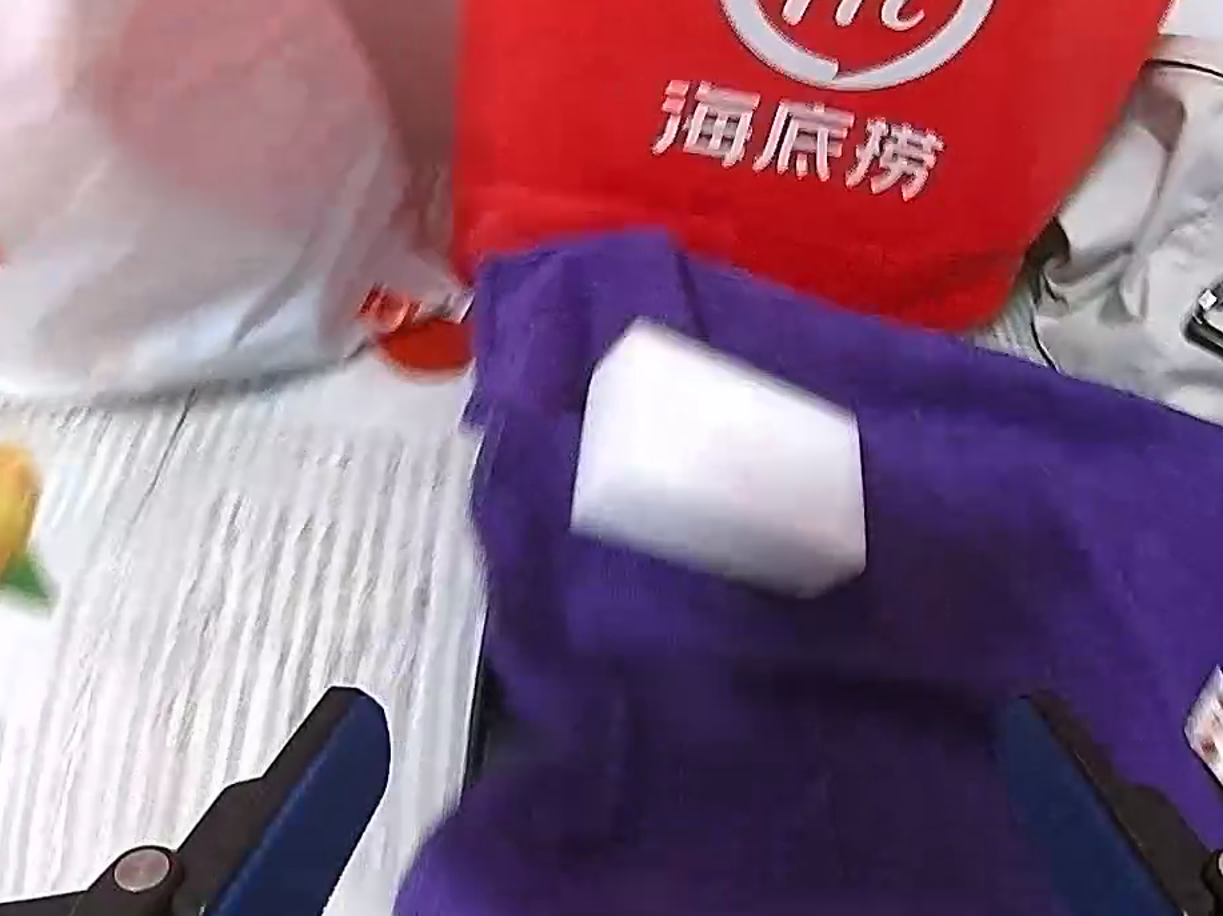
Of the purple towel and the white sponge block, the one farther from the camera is the purple towel.
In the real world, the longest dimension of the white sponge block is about 0.084 metres.
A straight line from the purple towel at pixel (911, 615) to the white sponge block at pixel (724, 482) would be 0.083 metres long.
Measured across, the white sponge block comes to 0.059 metres.
